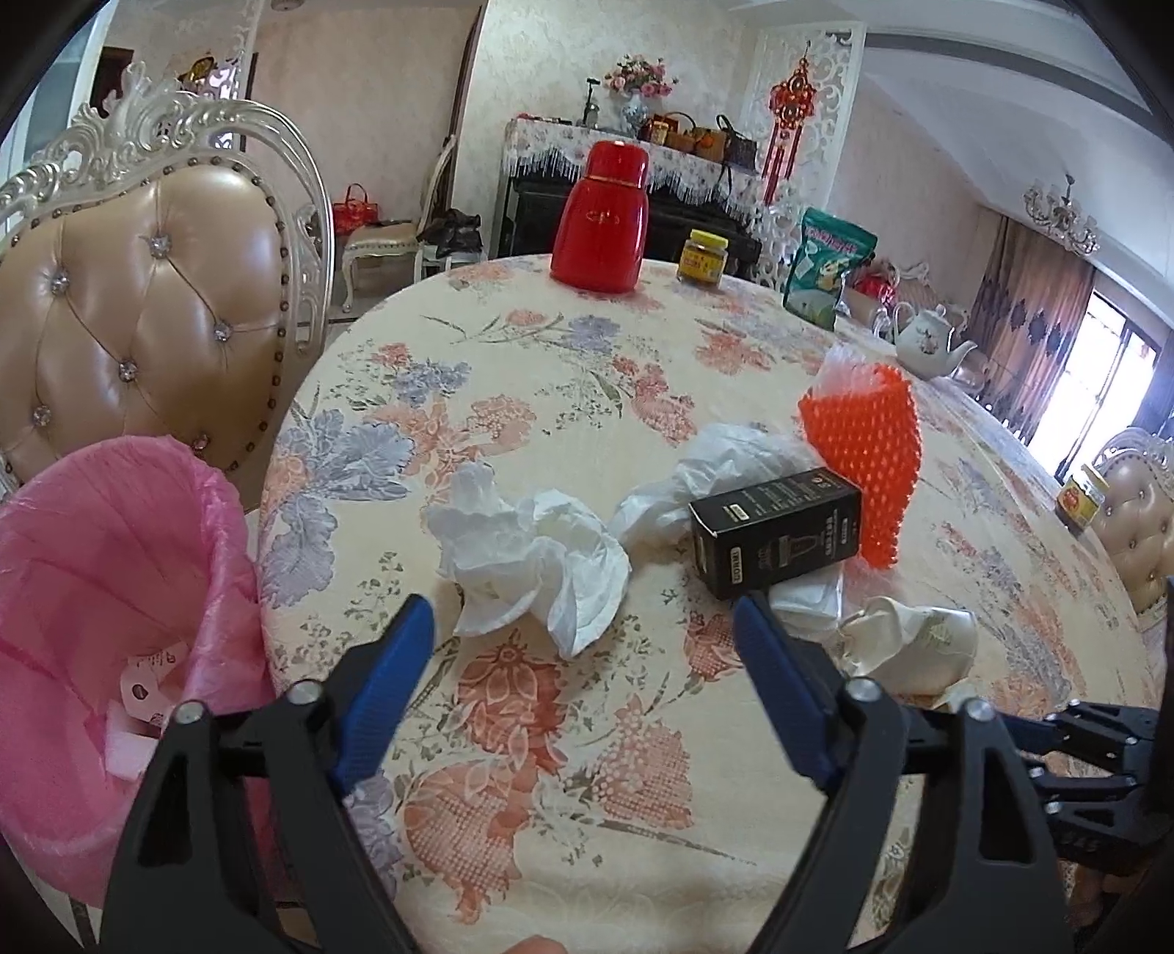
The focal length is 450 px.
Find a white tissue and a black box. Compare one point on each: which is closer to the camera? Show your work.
White tissue: at (540, 555), depth ≈ 16.9 cm
Black box: at (756, 538), depth ≈ 19.6 cm
Depths: 16.9 < 19.6
Answer: white tissue
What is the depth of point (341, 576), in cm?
18.9
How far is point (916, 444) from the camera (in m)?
0.211
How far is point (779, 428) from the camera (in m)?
0.396
